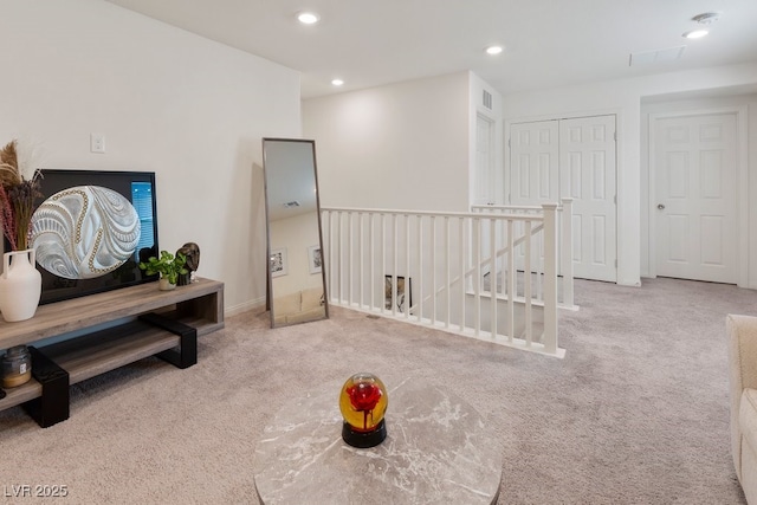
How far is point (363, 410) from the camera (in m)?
1.146
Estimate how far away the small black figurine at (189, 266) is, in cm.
270.1
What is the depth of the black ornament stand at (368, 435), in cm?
115.2
